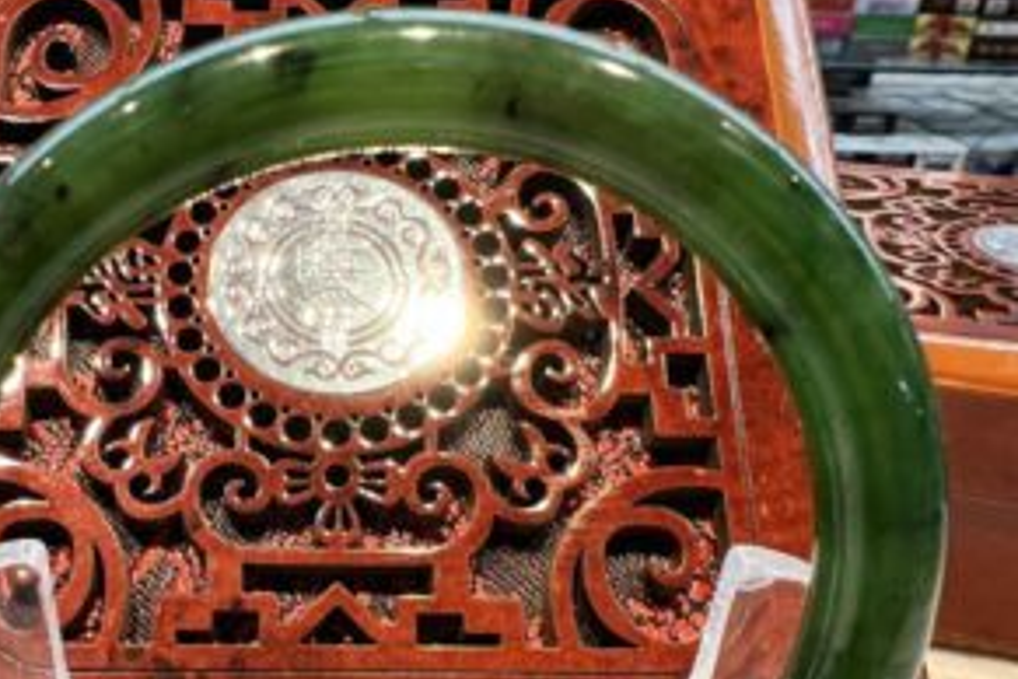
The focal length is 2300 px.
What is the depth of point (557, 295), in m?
0.218
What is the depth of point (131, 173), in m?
0.154
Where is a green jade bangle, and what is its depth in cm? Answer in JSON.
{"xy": [334, 117], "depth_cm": 15.5}
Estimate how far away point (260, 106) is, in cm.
15.3
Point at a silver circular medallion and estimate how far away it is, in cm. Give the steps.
Pixel: (341, 285)
Edge pixels: (211, 264), (467, 302)
Apparent size = sqrt((467 - 211)**2 + (302 - 264)**2) = 259 px
True size ~ 2.4 cm
Distance = focal length * true size / apparent size = 2300 * 2.4 / 259 = 21.3 cm
